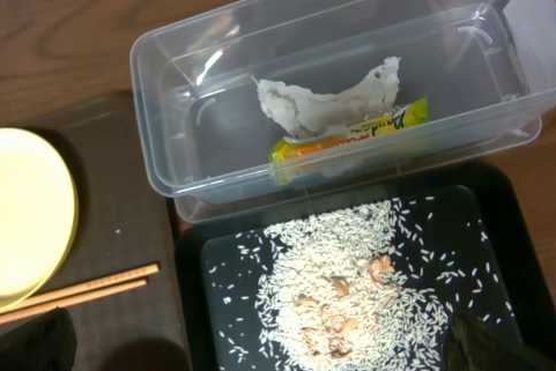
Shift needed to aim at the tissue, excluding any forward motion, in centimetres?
right by 6.4 cm; up by 2.1 cm

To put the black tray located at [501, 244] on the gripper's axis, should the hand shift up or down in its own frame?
down

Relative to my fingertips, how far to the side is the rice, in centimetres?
right by 8.1 cm

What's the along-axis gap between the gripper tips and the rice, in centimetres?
19.0 cm

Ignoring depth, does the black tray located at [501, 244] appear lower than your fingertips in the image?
no

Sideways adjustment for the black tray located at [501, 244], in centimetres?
right by 19.7 cm

